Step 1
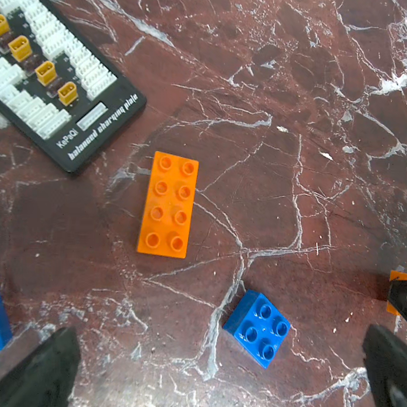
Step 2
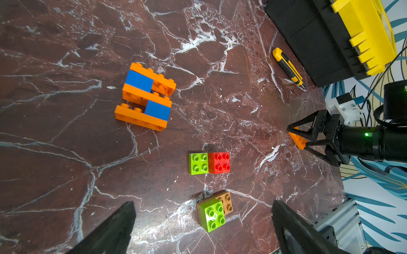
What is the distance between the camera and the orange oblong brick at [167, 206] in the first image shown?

0.198 m

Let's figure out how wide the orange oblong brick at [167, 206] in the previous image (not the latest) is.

0.031 m

